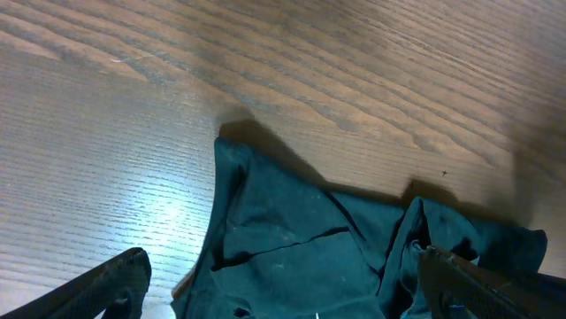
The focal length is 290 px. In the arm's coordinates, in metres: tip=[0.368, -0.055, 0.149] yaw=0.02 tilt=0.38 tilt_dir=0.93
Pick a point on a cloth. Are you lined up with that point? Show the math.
Cloth: at (313, 249)
Going straight down, the gripper lands at: (242, 177)
Error right in the picture ~ 0.061 m
Error up in the picture ~ -0.067 m
Picture right, in the arm's axes = (cos(yaw), sin(yaw)) = (cos(0.02), sin(0.02)) = (1.000, 0.020)
Picture up, in the arm's axes = (-sin(yaw), cos(yaw)) = (-0.020, 1.000)
Move = error right * picture right + error up * picture up = 0.061 * (1.000, 0.020) + (-0.067) * (-0.020, 1.000) = (0.062, -0.066) m
New position = tip + move = (0.368, -0.055) + (0.062, -0.066) = (0.430, -0.121) m
Distance to move = sqrt(0.062**2 + (-0.066)**2) = 0.091 m
Lined up (within 0.02 m)? 0.091 >= 0.02, so no
